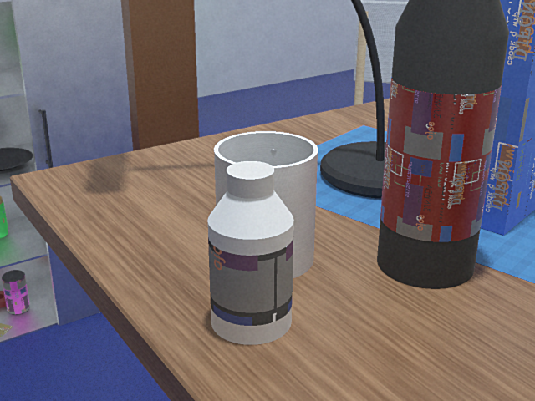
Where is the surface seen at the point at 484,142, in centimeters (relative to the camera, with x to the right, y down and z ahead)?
(15.0, -4.0, 48.9)

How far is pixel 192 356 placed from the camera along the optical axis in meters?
0.45

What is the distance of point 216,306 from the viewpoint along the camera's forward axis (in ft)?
1.53

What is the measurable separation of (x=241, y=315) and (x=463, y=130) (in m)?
0.19

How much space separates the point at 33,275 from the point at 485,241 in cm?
194.5

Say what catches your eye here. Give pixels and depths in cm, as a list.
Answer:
- bottle (251,258): 43.8 cm

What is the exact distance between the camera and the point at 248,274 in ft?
1.45

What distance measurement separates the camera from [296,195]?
514 mm

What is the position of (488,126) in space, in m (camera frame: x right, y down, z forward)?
(0.152, -0.051, 0.486)

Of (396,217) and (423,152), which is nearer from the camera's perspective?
(423,152)

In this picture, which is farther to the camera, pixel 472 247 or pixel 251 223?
pixel 472 247

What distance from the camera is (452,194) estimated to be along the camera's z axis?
0.50 meters

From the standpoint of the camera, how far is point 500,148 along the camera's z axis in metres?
0.58

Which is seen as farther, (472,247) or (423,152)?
(472,247)

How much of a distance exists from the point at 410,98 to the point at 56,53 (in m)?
1.48

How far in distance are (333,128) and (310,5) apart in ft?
12.31

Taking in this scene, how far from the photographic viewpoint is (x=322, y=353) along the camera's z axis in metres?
0.46

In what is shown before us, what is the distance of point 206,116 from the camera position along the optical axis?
12.696 ft
